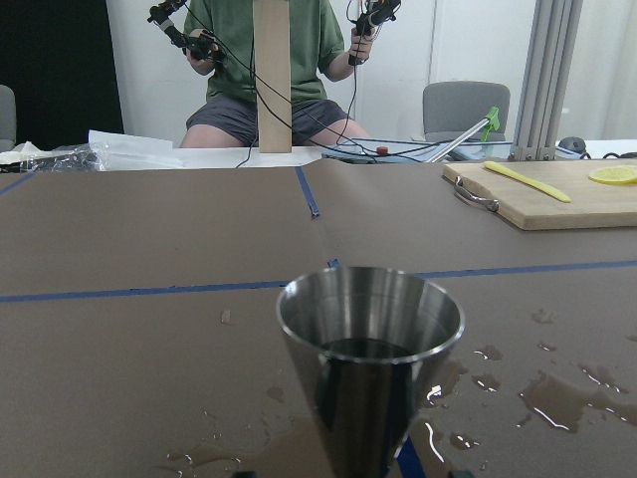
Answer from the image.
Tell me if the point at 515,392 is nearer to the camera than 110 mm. No
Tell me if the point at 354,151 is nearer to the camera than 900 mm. No
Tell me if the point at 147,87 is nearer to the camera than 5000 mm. Yes
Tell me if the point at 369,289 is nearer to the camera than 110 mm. No
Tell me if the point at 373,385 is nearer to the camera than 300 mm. Yes
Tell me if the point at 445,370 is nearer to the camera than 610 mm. Yes
